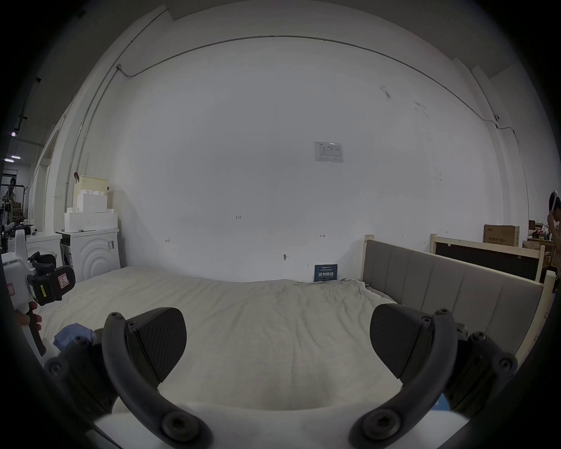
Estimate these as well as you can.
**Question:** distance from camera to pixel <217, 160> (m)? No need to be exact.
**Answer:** ~1.16 meters.

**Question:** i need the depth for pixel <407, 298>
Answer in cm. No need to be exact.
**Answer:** ~56 centimeters.

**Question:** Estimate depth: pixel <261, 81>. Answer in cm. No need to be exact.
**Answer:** ~113 centimeters.

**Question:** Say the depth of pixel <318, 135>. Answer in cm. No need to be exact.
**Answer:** ~115 centimeters.

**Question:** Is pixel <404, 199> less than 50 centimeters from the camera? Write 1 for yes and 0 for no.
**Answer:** 0

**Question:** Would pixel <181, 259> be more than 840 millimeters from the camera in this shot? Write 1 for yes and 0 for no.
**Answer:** 1

